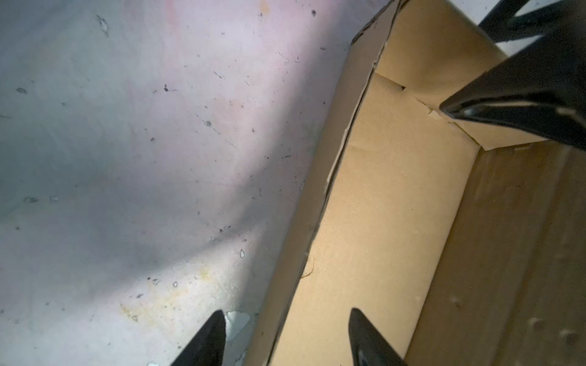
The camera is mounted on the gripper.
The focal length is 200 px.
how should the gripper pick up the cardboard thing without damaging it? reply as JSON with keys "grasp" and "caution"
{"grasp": "pinch one thin side wall from its open top edge, one finger on each side", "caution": "use light force, cardboard can crease or crush"}

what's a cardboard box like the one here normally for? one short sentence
It's normally used to store, pack or ship items.

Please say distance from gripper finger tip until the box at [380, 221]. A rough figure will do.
11 cm

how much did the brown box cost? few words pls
Can't tell from the photo.

